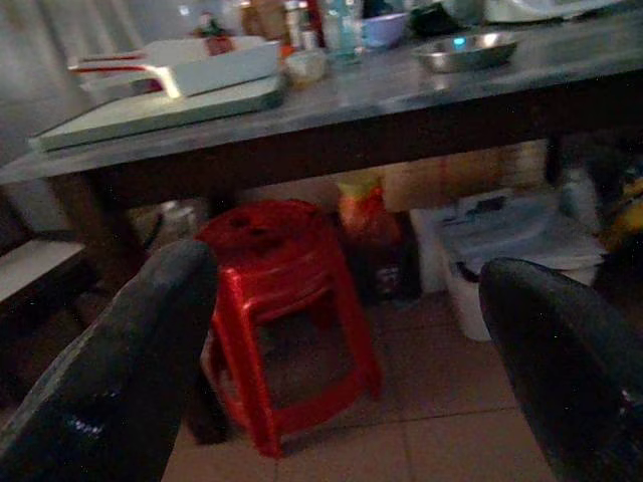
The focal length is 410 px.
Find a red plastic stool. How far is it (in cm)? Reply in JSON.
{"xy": [279, 258], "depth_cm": 76.3}
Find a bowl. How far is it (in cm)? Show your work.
Position in the image: (494, 47)
Edge pixels: (417, 57), (515, 47)
Size in the image = sqrt((515 - 417)**2 + (57 - 47)**2) = 99 px
Physical size ~ 13.3 cm
Depth = focal length * physical size / size in the image = 410 * 13.3 / 99 = 55.1 cm
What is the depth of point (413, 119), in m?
0.534
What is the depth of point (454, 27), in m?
0.993
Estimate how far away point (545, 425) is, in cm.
7.6
